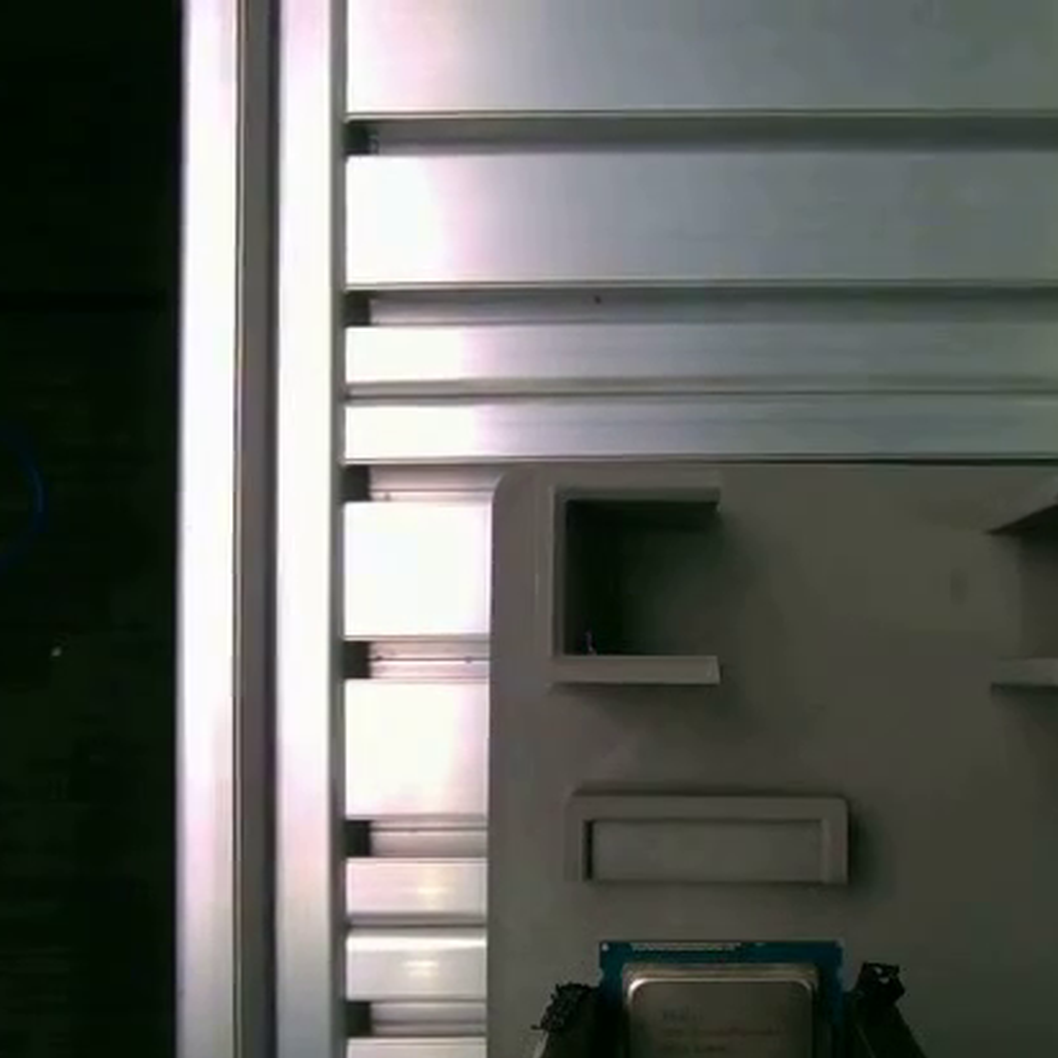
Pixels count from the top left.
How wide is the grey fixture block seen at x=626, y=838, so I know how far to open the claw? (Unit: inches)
0.7 in, roughly.

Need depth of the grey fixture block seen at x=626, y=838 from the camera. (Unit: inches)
Close to 8.3 in.

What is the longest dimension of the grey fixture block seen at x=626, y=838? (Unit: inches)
It measures roughly 2.2 in.

